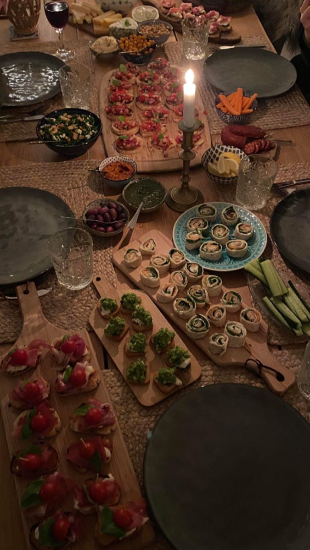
Seen from the camera, the surface at 263,364 lies at a depth of 119 centimetres.
The dark grey ceramic plate at pixel 250,71 is at a depth of 179 centimetres.
As the crow flies, the appetizer platter at pixel 204,305 to the blue patterned ceramic plate at pixel 225,259 is 13 centimetres.
The image puts the blue patterned ceramic plate at pixel 225,259 at a depth of 135 centimetres.
Of the appetizer platter at pixel 204,305 and the small black bowl at pixel 70,148, the one in front from the camera's view is the appetizer platter.
The brass candlestick holder appears at a camera distance of 146 centimetres.
From the look of it, the surface at 229,472 is 109 centimetres from the camera.
From the camera's viewpoint, the closer of the surface at 25,67 and the surface at 230,362 is the surface at 230,362.
